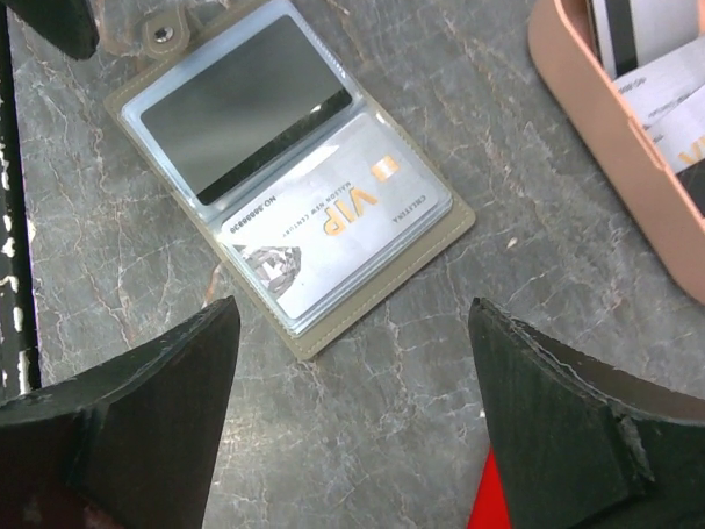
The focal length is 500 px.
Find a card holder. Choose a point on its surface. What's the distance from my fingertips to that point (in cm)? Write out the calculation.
Where the fingertips would meet: pixel (353, 308), depth ≈ 15.0 cm
Card holder: pixel (315, 197), depth ≈ 22.7 cm
Forward = object depth - fingertip depth = 22.7 - 15.0 = 7.7 cm
Right of the fingertips ≈ -1.8 cm
Down from the fingertips ≈ -4.1 cm
Total distance = √(forward² + right² + down²) = √(7.7² + (-1.8)² + (-4.1)²) = 8.9 cm
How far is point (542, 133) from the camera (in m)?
0.245
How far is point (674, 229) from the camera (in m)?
0.210
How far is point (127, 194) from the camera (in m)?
0.239
